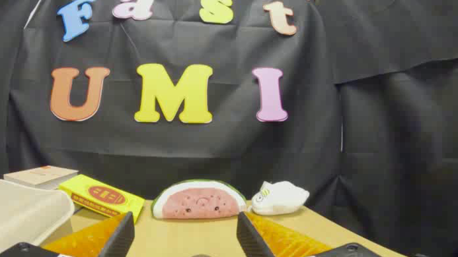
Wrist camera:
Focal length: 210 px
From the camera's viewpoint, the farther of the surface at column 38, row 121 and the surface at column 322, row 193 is the surface at column 322, row 193.
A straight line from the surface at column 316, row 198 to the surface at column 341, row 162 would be 26 centimeters long.
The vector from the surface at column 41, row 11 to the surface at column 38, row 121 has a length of 81 centimeters.
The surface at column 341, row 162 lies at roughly 105 centimeters from the camera.
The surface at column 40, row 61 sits 73 centimeters from the camera.
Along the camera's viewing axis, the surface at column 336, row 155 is 106 centimeters out.
